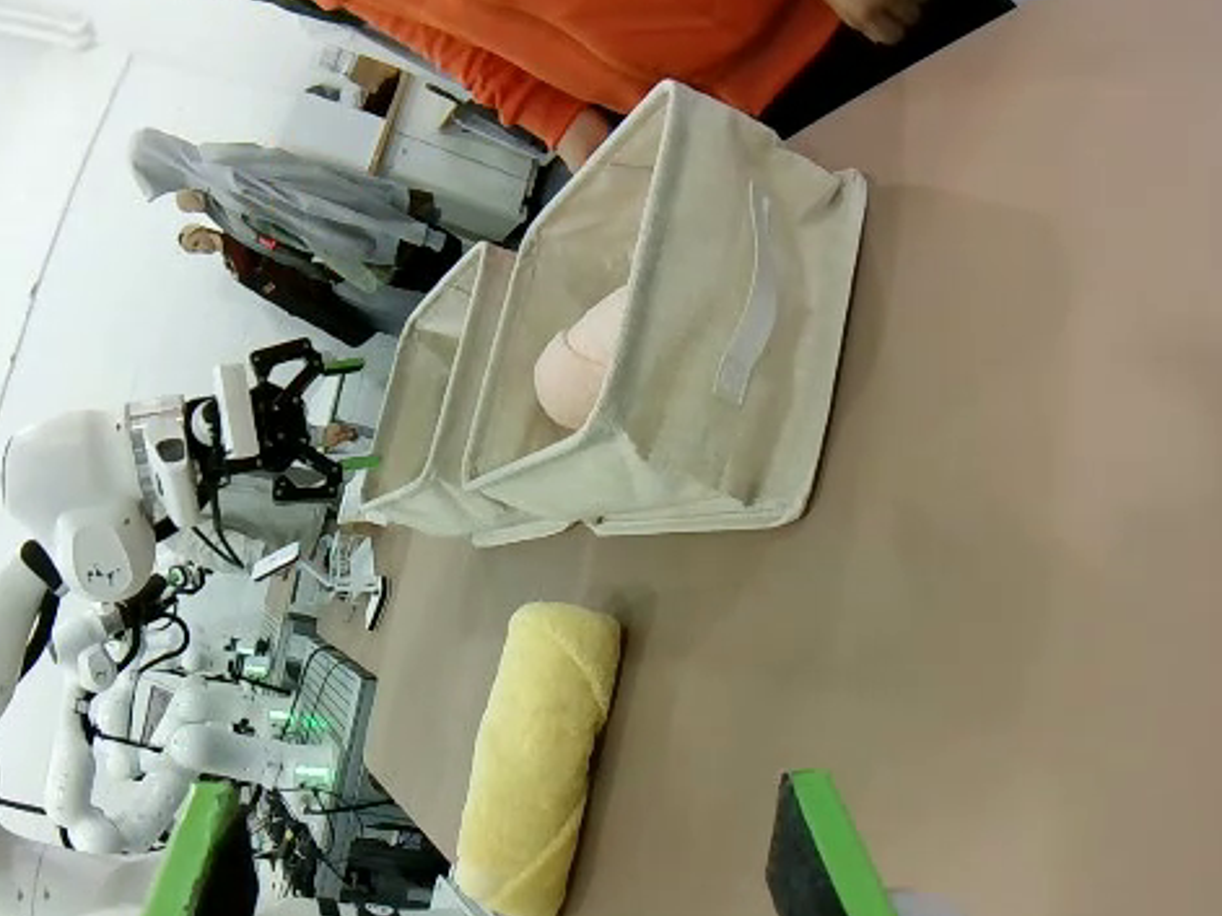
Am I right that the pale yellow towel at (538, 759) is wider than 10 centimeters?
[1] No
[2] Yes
[1]

